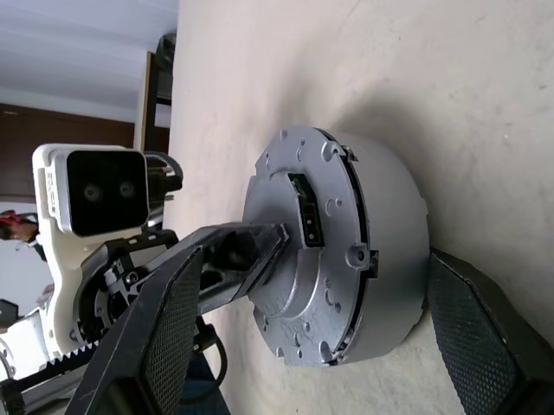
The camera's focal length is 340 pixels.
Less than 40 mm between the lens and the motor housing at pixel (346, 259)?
nope
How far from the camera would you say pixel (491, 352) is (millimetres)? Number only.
67
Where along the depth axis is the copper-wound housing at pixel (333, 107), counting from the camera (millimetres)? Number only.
not in the image
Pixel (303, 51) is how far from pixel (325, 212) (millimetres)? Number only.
128
